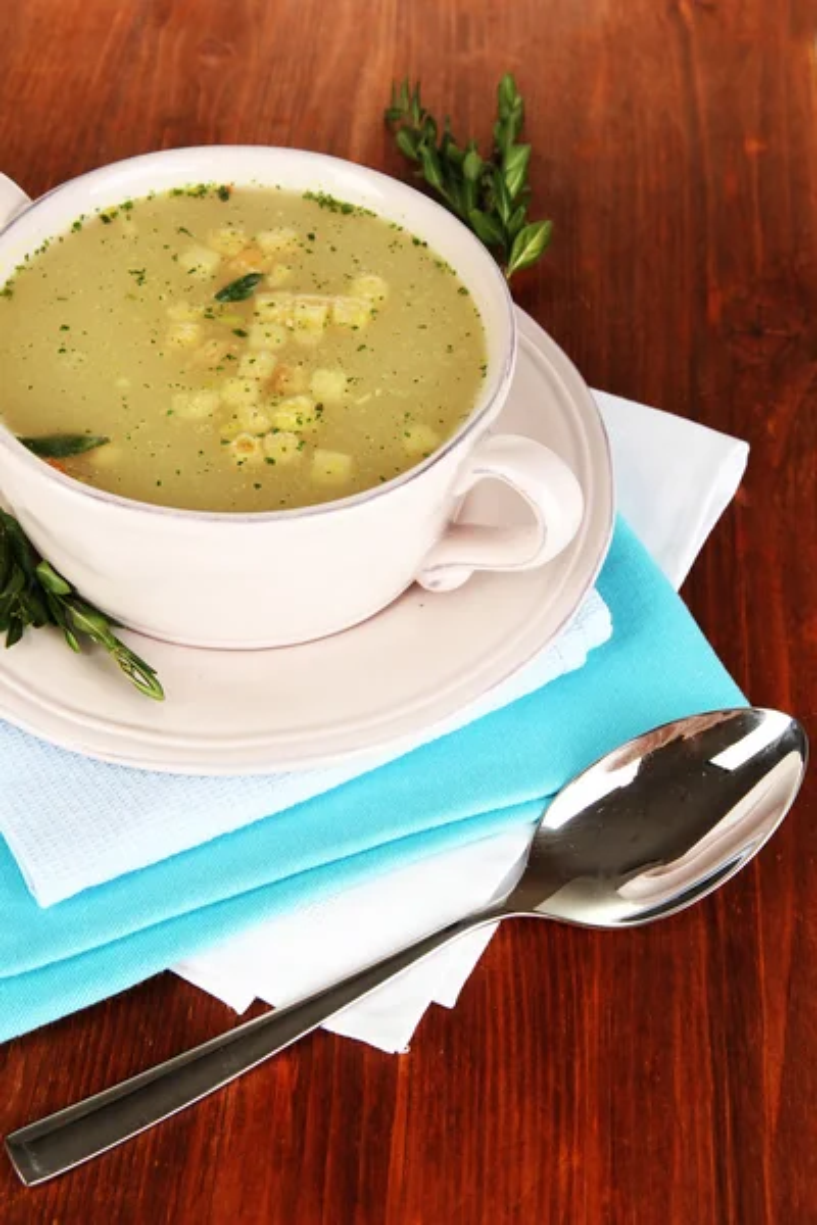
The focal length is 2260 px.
how long the spoon bowl at (662, 819) in real life
In metres, please. Number only.

0.071

depth from camera for the pot handle at (509, 542)
In metres, please. Number only.

0.462

The pot handle at (509, 542) less wide than 0.01 m?

nope

From the spoon bowl at (662, 819), how far is the white napkin at (468, 876)? In metres, please. Number only.

0.042

